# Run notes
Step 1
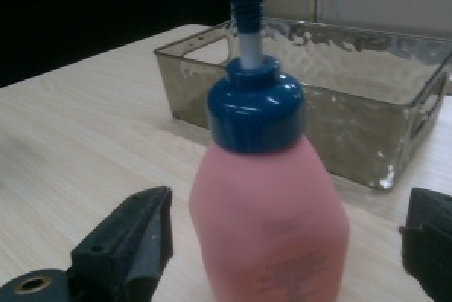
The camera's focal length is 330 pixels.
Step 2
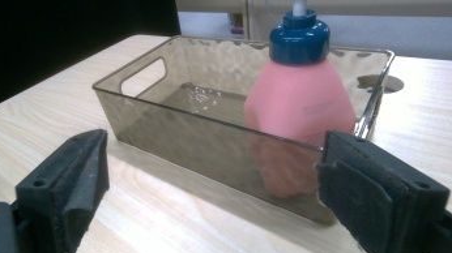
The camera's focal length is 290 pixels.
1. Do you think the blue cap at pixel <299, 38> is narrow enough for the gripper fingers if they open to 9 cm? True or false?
True.
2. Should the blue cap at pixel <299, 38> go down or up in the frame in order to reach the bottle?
Down.
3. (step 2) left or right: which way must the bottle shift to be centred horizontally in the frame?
Left.
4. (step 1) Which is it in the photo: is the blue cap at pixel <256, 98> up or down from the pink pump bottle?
Up.
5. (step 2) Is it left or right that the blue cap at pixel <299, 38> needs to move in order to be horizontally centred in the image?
Left.
